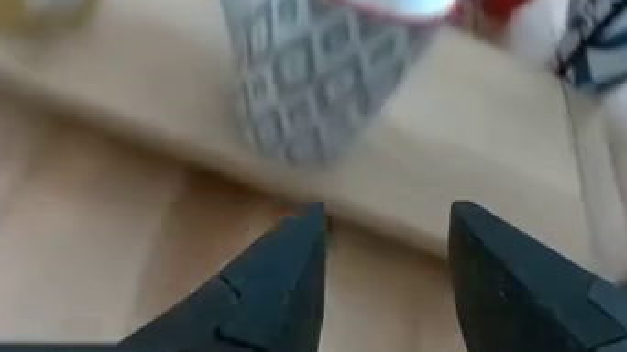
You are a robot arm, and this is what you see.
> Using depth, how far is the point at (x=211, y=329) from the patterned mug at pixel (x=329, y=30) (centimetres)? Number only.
17.2
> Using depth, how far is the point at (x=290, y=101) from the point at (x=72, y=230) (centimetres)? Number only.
12.0
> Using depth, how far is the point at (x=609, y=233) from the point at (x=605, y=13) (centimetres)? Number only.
18.4
